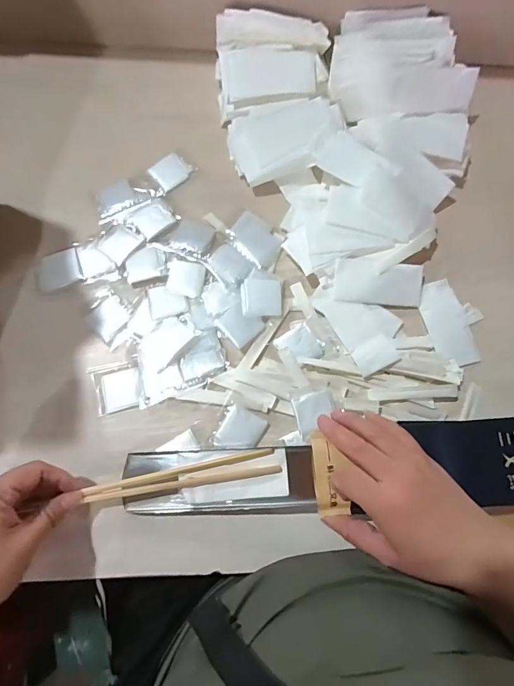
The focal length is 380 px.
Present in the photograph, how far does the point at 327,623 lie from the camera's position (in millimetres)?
275

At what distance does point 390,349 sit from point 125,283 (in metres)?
0.290

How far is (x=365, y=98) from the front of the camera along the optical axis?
451 millimetres

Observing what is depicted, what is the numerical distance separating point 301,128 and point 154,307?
254mm

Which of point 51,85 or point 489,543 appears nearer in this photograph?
point 489,543

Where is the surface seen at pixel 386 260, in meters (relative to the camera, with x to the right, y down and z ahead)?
(0.138, -0.088, 0.409)

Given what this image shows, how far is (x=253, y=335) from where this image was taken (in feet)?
1.326

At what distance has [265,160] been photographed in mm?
429

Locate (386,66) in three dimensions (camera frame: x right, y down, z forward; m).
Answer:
(0.145, -0.311, 0.432)

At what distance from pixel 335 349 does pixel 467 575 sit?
0.215 meters

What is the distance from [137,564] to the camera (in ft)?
1.189

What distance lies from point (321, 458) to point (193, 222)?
0.947ft

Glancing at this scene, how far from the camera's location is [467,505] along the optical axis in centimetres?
29.8

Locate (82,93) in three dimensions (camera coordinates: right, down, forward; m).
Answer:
(-0.220, -0.314, 0.484)

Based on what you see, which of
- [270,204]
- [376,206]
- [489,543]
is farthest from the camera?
[270,204]

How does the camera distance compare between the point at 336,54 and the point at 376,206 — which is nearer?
the point at 376,206

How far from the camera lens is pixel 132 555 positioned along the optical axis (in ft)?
1.197

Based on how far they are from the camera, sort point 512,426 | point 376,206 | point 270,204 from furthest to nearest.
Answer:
point 270,204 → point 376,206 → point 512,426

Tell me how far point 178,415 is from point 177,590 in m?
0.168

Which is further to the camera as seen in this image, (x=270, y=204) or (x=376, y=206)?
(x=270, y=204)

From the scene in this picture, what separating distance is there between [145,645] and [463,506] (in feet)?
1.037

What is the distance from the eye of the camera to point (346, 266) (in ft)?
1.342

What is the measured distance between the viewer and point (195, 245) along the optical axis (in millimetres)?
427
